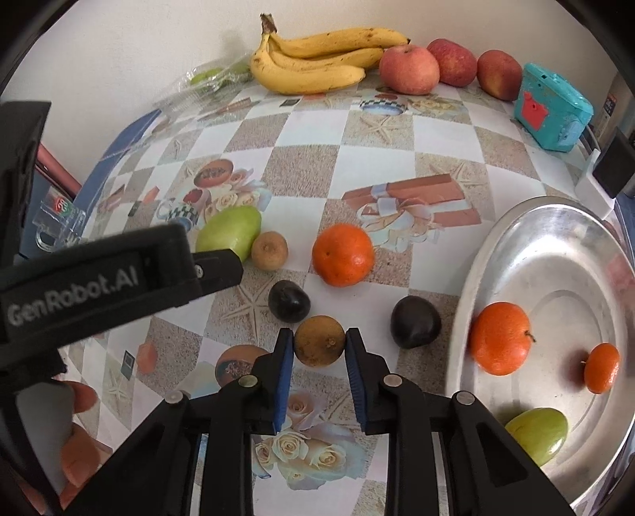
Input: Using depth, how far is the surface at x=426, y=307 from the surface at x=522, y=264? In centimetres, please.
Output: 8.9 centimetres.
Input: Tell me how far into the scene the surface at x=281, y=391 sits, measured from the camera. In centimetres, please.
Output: 7.8 centimetres.
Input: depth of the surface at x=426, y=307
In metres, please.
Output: 0.118 metres.
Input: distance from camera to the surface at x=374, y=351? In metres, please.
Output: 0.135 metres.
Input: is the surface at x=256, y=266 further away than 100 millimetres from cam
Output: Yes.
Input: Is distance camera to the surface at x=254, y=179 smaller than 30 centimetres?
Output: Yes.
